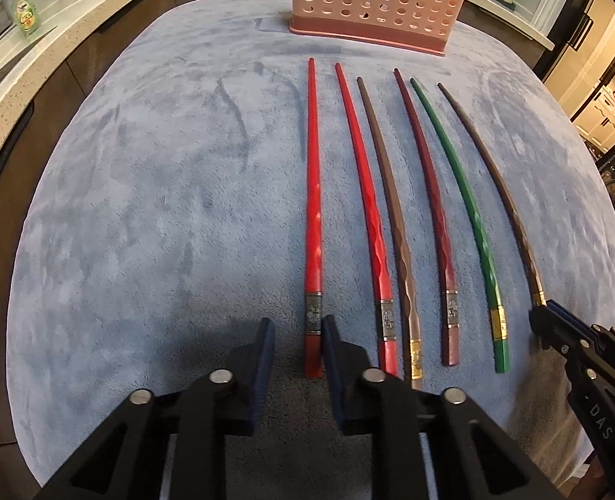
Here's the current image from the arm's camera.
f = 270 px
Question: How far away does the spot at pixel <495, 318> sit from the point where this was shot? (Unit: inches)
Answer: approximately 5.0 in

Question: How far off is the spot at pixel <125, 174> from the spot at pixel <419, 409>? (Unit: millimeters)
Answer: approximately 203 mm

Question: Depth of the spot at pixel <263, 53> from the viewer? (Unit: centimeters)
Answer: approximately 20.2 cm

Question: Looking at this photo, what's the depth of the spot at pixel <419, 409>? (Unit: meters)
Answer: approximately 0.064 m

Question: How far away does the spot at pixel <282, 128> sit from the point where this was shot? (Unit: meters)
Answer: approximately 0.166 m

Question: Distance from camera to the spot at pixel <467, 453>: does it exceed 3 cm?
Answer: yes

